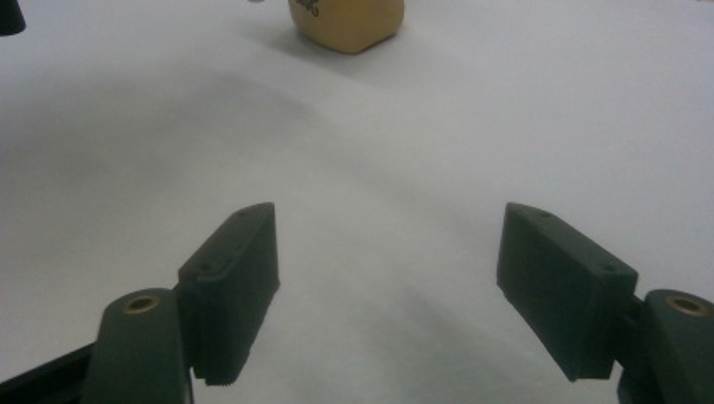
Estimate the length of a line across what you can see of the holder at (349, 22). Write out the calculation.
Real span ≈ 7.2 cm
Edge pixels: (297, 26), (399, 26)
Span in pixels = 399 − 297 = 102 px
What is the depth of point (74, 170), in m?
0.195
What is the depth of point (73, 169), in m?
0.196
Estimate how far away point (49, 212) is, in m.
0.177
